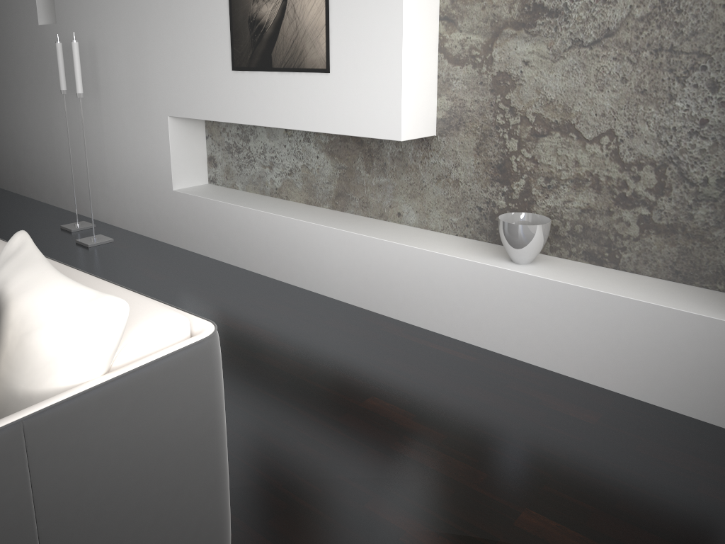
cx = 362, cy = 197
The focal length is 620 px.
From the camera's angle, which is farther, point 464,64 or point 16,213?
point 16,213

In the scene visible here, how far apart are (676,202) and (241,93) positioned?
7.40ft

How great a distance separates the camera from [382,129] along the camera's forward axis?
2.88 m

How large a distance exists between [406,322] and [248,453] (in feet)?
3.81

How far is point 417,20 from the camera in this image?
2.79 m

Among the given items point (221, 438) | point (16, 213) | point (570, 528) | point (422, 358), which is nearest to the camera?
point (221, 438)

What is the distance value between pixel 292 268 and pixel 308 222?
317mm

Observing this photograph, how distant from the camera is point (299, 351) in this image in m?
2.70

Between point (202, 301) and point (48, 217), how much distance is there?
240 centimetres

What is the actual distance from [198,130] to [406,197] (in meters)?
1.70

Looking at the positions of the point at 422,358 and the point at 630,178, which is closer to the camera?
the point at 630,178

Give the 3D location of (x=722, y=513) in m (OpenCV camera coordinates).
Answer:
(1.01, 0.89, 1.75)

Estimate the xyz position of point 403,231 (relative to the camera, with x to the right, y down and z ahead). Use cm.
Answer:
(21, 17, 314)

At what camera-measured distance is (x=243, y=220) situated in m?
3.67

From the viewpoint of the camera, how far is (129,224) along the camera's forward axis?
453 centimetres

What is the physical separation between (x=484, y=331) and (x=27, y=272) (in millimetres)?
1910

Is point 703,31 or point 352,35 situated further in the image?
point 352,35

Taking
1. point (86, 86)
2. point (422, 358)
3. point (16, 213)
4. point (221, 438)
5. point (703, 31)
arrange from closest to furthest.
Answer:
1. point (221, 438)
2. point (703, 31)
3. point (422, 358)
4. point (86, 86)
5. point (16, 213)

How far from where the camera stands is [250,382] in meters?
2.44

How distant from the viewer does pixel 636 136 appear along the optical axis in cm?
244

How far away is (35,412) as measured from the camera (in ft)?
3.48

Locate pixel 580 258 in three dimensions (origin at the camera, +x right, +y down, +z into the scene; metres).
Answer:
(0.93, 0.26, 2.67)

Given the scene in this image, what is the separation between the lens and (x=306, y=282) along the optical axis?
3.41 m
